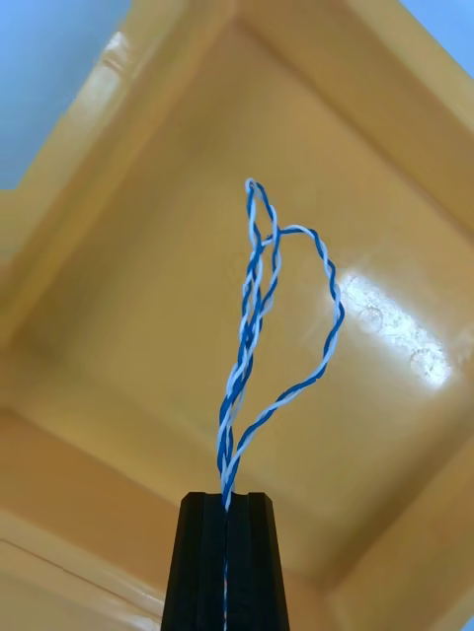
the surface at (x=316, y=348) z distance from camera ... 0.258 m
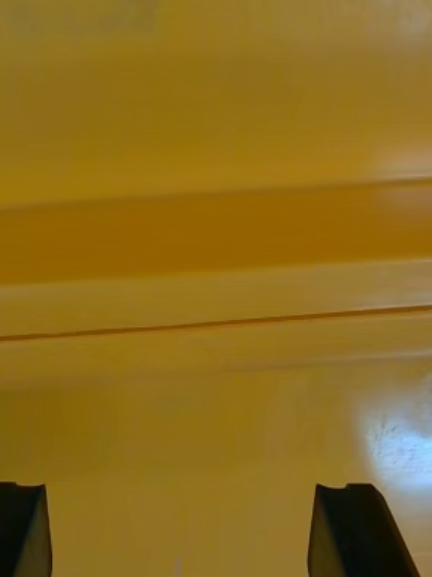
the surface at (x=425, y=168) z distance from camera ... 0.219 m
